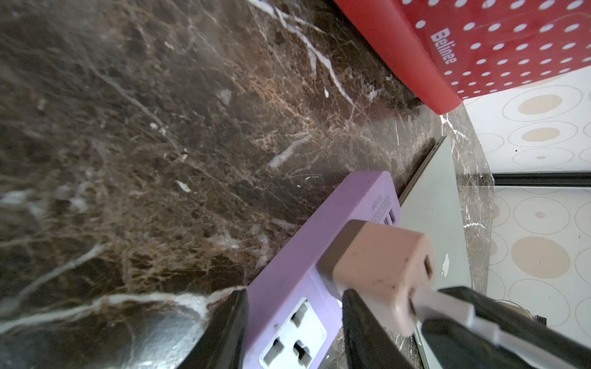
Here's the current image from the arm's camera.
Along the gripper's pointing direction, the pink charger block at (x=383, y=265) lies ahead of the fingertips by 0.006 m.
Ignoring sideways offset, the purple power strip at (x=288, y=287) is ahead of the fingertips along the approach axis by 0.012 m.
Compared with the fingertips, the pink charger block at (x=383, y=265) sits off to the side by 0.041 m to the right.
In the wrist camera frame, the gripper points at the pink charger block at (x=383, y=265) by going up.
